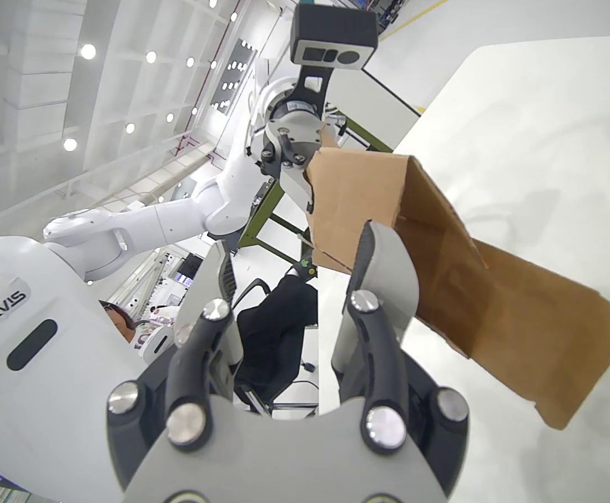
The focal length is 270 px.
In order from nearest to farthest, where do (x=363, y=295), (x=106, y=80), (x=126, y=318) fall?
(x=363, y=295) → (x=126, y=318) → (x=106, y=80)

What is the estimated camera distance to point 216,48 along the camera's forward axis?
5999mm

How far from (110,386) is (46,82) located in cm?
538.8

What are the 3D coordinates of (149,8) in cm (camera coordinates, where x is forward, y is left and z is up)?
(399.2, 264.9, 414.9)

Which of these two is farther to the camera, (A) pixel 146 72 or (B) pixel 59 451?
(A) pixel 146 72

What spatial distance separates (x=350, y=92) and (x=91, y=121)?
5.161 metres

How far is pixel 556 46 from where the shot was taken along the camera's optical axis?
310 millimetres

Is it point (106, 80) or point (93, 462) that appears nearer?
point (93, 462)

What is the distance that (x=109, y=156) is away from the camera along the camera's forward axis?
5.277 m

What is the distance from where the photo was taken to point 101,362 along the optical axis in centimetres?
36.9

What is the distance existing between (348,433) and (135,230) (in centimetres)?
58.4

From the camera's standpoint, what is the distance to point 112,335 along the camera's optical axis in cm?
40.2

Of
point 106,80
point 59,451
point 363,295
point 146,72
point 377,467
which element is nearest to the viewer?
point 377,467

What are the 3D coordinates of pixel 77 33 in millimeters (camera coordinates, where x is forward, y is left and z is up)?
(3381, 3364, 3227)

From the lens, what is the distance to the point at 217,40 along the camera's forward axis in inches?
232.58

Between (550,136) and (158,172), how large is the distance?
7.410 meters

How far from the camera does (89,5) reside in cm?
334.8

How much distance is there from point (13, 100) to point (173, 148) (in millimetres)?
3509

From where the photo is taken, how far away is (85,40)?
11.969 ft

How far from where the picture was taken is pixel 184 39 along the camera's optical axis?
5165mm

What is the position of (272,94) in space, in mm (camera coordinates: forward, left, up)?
(298, 39, 184)

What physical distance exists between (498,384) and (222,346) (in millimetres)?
254

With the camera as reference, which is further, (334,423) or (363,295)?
(363,295)
